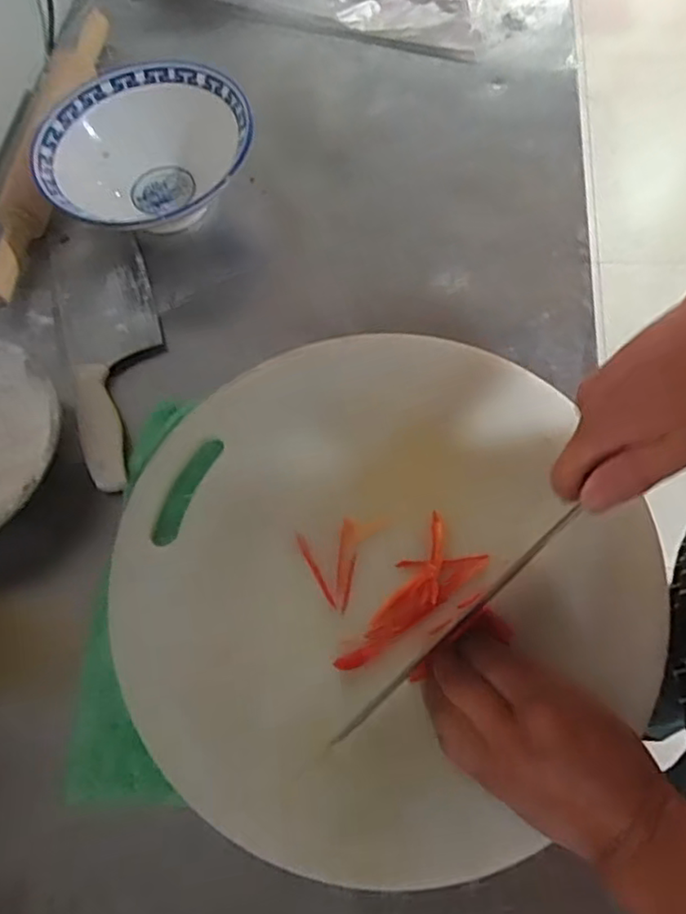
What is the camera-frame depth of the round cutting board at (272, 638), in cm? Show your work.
Edge pixels: (108, 613), (667, 613)
Actual size parallel to the image plane ≈ 38.3 cm
Apparent size = 667 − 108 = 559 px
Focal length ≈ 620 px
Depth = focal length × actual size ÷ apparent size = 620 × 38.3 ÷ 559 = 42.5 cm
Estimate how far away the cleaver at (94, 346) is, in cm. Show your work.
Edge pixels: (69, 222), (121, 493)
Actual size parallel to the image plane ≈ 23.8 cm
Apparent size = √((121 − 69)² + (493 − 222)²) = 276 px
Depth = focal length × actual size ÷ apparent size = 620 × 23.8 ÷ 276 = 53.5 cm
